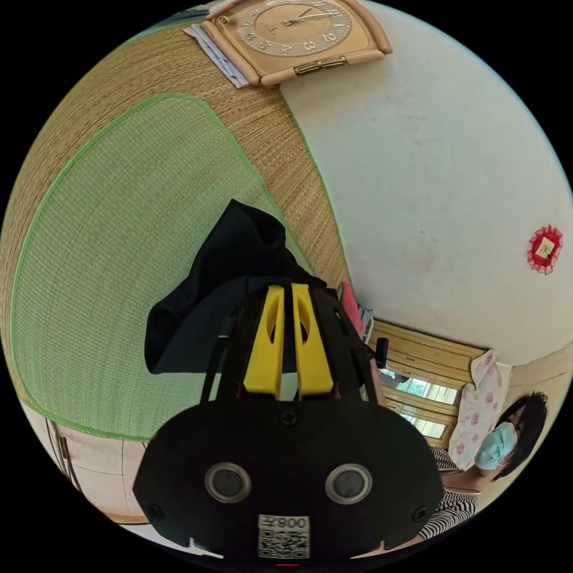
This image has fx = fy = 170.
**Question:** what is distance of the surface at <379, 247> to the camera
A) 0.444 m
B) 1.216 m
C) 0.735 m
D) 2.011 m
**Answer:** C) 0.735 m

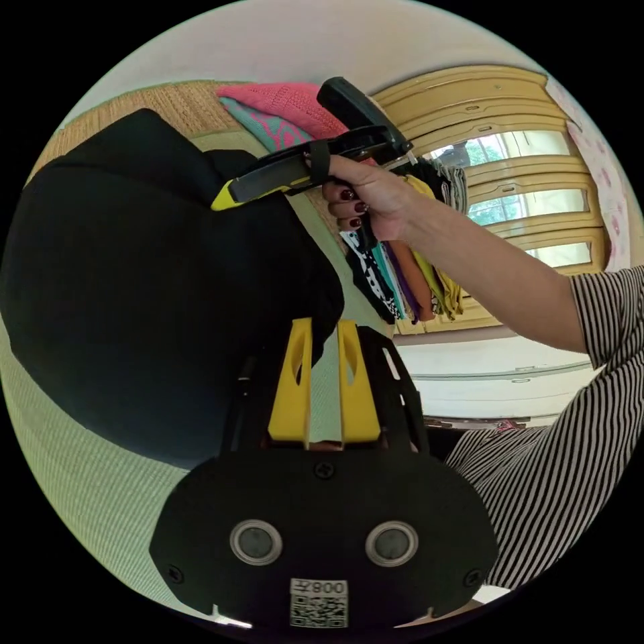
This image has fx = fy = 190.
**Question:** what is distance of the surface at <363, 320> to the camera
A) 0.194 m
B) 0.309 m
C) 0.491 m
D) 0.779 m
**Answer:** C) 0.491 m

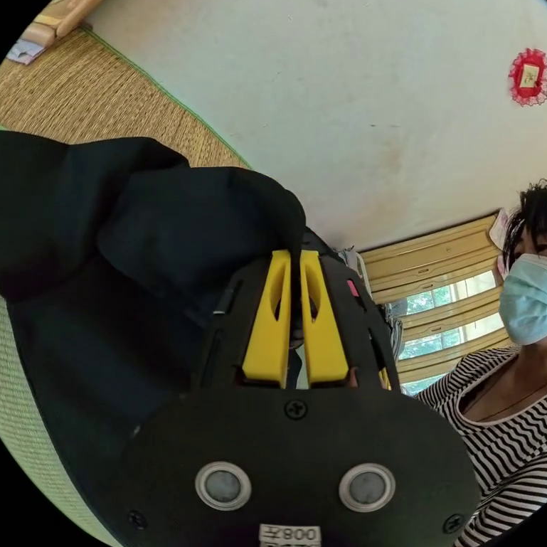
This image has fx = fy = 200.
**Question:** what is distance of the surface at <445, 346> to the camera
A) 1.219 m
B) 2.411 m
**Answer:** A) 1.219 m

